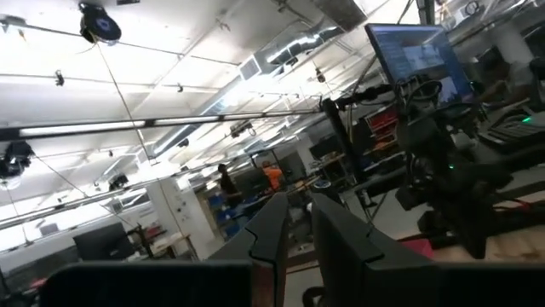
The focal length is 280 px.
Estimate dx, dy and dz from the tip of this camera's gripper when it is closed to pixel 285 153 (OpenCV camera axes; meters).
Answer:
(0.205, -0.077, 5.447)

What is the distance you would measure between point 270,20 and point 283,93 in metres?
2.025

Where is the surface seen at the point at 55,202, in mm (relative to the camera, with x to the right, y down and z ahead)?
(-3543, 752, 4412)

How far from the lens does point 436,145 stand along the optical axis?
0.421 m

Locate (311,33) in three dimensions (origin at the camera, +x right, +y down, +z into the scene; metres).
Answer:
(0.504, -1.696, 3.819)

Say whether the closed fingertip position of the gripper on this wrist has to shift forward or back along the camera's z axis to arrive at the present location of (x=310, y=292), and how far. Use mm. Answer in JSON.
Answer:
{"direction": "forward", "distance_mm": 581}

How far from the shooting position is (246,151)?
18.296 feet

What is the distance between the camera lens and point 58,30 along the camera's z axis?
232.0cm

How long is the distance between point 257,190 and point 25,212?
3599 mm

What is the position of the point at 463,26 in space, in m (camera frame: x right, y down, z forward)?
(3.050, -2.084, 4.412)

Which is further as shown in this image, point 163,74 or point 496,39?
point 496,39

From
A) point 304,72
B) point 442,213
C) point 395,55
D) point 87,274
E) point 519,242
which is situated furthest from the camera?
point 304,72

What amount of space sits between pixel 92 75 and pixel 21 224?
9.026 ft

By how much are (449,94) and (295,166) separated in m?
4.324

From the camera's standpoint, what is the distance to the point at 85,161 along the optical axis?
4658 mm

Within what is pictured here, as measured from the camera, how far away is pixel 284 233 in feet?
0.250

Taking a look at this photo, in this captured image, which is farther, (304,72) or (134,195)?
(304,72)

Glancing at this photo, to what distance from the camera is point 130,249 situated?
3139mm

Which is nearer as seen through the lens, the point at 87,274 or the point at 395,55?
the point at 87,274

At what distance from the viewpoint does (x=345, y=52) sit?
17.893 feet

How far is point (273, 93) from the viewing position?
552.5 cm

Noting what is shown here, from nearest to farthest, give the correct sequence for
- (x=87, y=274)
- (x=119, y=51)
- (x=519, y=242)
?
(x=87, y=274) → (x=519, y=242) → (x=119, y=51)

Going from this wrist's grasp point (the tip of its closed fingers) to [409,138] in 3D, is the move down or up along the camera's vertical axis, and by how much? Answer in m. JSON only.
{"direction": "up", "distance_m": 0.046}

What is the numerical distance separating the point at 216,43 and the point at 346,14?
1766 mm

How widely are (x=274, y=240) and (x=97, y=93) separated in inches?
155.36

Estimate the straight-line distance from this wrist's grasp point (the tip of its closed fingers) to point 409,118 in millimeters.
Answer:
409

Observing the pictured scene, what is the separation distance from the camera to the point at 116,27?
2.285 m
